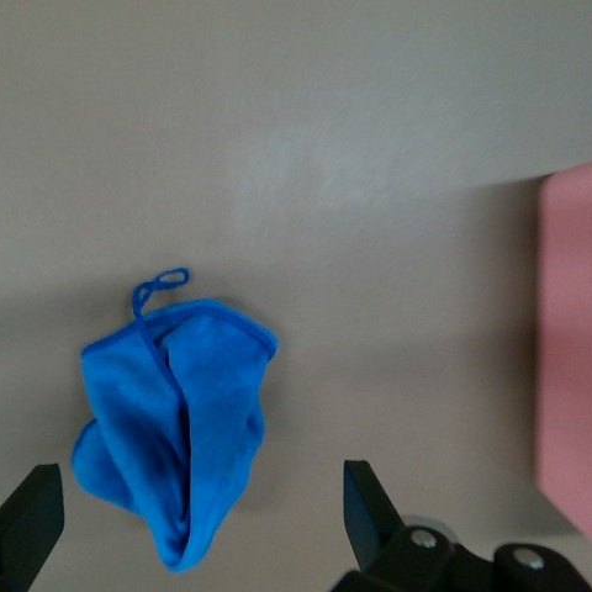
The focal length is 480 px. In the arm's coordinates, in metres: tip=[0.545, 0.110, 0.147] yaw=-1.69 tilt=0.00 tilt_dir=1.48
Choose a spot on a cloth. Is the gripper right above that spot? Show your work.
Cloth: pixel (167, 449)
Spot straight below the gripper: (213, 385)
Offset right in the picture ≈ -0.025 m
Offset up in the picture ≈ -0.031 m
Picture right, in the arm's axes = (cos(yaw), sin(yaw)) = (cos(-1.69), sin(-1.69)) = (-0.119, -0.993)
Picture up, in the arm's axes = (-sin(yaw), cos(yaw)) = (0.993, -0.119)
Move = offset right × picture right + offset up × picture up = -0.025 × (-0.119, -0.993) + (-0.031) × (0.993, -0.119) = (-0.028, 0.029) m
New position = tip + move = (0.545, 0.110) + (-0.028, 0.029) = (0.517, 0.139) m
Length of the move = √((-0.028)² + 0.029²) = 0.040 m
Lined up (within 0.02 m)? 0.040 ≥ 0.02, so no
